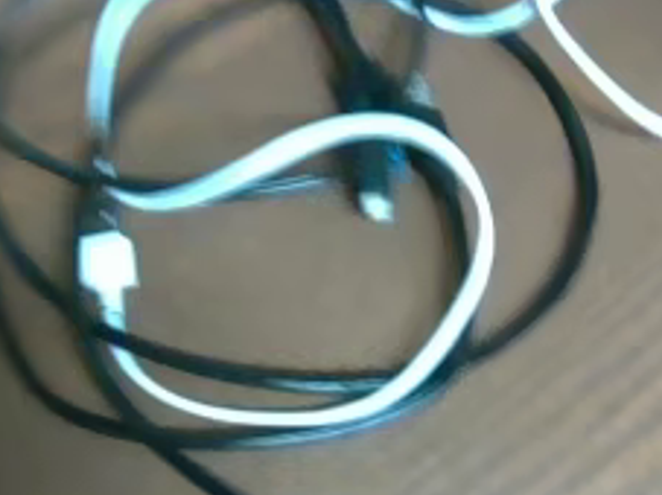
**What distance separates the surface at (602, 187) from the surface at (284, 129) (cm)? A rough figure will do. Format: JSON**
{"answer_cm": 10}

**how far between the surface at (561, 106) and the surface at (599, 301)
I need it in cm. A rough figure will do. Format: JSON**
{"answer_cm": 7}

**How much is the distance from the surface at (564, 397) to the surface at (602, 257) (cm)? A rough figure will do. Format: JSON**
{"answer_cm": 5}

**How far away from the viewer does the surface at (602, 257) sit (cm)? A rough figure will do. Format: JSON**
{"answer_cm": 30}

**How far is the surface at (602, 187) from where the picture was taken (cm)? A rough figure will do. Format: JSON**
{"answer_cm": 31}

